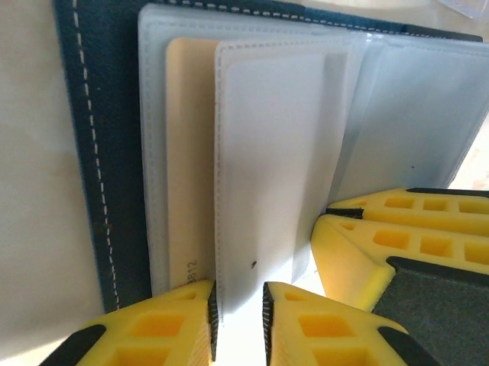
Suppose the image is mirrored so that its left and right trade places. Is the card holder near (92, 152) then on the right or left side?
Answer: Right.
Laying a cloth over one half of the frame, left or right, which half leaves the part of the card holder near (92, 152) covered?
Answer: Left.
